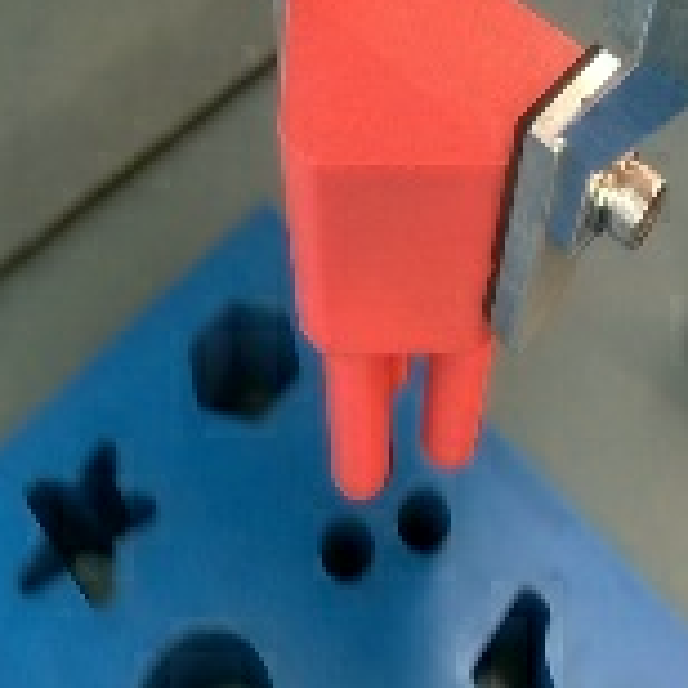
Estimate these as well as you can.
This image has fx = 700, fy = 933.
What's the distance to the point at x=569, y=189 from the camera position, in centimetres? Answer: Roughly 11.4 centimetres
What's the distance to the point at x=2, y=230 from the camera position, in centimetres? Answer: Roughly 34.7 centimetres
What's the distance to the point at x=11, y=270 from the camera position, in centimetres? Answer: Roughly 35.3 centimetres
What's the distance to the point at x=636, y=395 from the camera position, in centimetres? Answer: Roughly 31.4 centimetres
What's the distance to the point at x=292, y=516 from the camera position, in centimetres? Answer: Roughly 23.8 centimetres
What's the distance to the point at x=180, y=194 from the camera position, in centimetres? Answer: Roughly 37.4 centimetres
